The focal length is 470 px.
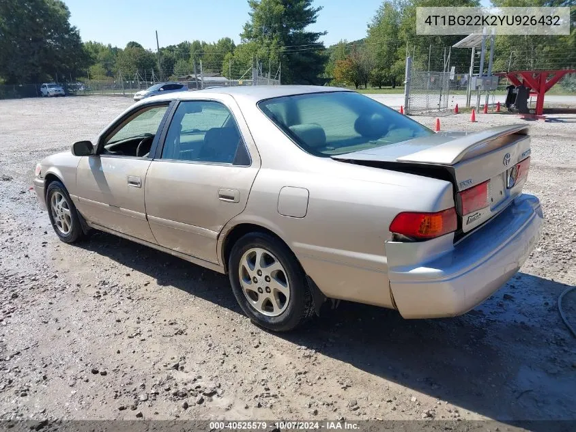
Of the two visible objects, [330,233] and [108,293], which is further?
[108,293]

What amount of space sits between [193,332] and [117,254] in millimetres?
2024

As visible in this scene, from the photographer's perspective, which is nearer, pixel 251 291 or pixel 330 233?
pixel 330 233

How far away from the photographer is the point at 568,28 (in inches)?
1734

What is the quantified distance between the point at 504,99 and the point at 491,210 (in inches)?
1315

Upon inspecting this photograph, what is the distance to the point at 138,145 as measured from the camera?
4.96 metres

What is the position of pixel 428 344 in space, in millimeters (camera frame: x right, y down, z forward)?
(930, 856, 3145)

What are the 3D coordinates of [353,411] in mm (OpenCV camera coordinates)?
(356, 1056, 2565)

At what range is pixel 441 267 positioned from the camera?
98.8 inches

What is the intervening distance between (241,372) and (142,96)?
103ft

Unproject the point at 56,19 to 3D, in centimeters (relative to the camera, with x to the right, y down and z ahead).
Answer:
(-3061, -2597, 6260)

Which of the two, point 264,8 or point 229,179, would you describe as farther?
point 264,8

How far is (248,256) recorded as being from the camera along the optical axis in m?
3.34

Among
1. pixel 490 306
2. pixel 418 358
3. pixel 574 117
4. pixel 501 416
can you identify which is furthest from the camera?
pixel 574 117

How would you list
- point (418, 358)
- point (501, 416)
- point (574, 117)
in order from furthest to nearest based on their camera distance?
point (574, 117)
point (418, 358)
point (501, 416)

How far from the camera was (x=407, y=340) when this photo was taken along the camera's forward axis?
321 centimetres

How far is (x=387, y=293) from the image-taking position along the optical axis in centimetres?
266

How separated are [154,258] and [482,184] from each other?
330 centimetres

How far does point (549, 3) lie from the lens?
47.9m

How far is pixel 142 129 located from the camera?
488 inches

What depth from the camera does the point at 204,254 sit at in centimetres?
366

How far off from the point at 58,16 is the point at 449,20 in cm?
5094

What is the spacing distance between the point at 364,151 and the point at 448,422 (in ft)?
5.33
